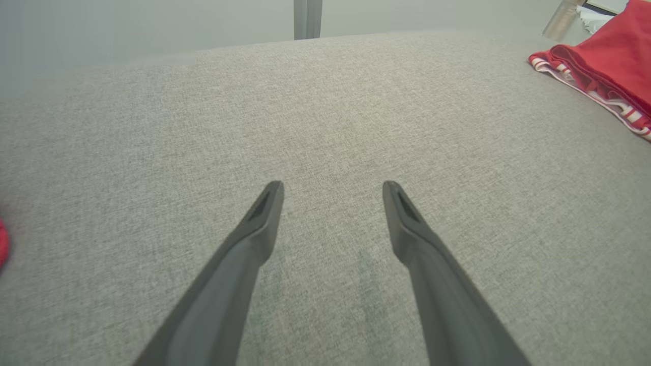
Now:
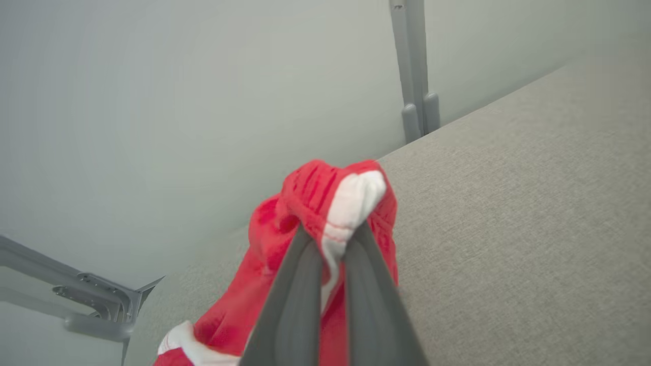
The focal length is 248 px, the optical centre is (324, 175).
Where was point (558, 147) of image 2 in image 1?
[395, 50]
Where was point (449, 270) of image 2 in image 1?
[264, 100]
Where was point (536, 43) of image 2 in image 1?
[415, 30]
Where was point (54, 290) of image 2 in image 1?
out of view
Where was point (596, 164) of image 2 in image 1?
[418, 62]
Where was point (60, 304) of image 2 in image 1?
out of view
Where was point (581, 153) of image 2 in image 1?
[410, 56]
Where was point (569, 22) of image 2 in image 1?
[442, 21]
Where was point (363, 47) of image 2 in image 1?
out of view
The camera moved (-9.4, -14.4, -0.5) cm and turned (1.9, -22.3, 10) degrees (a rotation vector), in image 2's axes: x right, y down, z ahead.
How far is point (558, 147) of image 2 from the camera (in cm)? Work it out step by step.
In image 1: (395, 50)
Lens distortion: too large to triangulate
Depth by eye ≈ 27.8 cm
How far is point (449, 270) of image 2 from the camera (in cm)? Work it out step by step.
In image 1: (264, 100)
Lens distortion: small
With the camera's turn undone = (264, 100) rotated by (-1.9, 22.3, -10) degrees = (351, 114)
Shift in y = 114 - 270 = -156 px
Pixels from centre = 114 - 175 = -61 px
Depth = (focal length · move down - pixels from centre · move ahead) / shift = (248 · (-14.4) - (-61) · (-0.5)) / (-156) = (-3571.2 - 30.5) / (-156) = -3601.7 / (-156) = 23.1 cm
